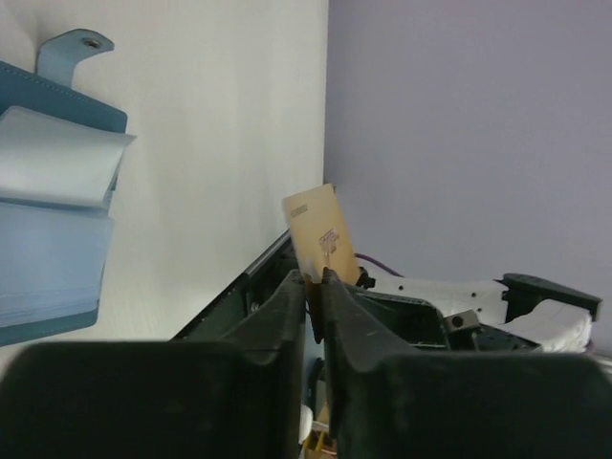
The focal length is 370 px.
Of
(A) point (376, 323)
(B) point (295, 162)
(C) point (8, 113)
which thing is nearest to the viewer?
(A) point (376, 323)

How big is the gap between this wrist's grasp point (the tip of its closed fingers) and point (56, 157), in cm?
18.7

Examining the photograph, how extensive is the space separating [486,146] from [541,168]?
0.105 meters

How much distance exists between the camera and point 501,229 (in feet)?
2.436

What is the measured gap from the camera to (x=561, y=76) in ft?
2.000

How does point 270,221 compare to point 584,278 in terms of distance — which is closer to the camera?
point 270,221

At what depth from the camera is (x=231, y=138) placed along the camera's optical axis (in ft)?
1.377

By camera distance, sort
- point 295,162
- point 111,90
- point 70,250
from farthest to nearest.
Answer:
point 295,162
point 111,90
point 70,250

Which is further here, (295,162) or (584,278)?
(584,278)

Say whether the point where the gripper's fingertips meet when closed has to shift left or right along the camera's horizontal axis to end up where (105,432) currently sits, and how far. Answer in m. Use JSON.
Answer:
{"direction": "left", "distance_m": 0.017}

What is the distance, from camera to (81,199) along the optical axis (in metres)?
0.248

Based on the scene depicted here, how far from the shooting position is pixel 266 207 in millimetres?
535

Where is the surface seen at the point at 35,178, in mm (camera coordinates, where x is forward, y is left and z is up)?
(217, 162, 30)

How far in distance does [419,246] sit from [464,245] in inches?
3.63

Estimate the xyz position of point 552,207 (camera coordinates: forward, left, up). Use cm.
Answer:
(69.5, -45.3, 4.2)

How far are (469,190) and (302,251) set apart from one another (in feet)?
2.221

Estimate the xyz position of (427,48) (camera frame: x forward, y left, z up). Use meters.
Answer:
(0.658, -0.208, 0.323)

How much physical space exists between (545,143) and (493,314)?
1.148ft

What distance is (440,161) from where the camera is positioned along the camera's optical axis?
2.392 feet

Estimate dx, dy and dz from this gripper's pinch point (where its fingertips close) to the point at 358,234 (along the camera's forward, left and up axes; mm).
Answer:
(712, -108, 9)

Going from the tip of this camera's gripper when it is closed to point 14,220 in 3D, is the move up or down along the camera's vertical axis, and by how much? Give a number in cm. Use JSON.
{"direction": "up", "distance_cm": 2.5}

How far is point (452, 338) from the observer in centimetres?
21.2

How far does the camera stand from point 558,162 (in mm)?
660

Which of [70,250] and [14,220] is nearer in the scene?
[14,220]

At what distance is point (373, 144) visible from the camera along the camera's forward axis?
0.762 m

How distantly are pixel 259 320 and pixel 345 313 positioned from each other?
22mm

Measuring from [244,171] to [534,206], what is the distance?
563mm
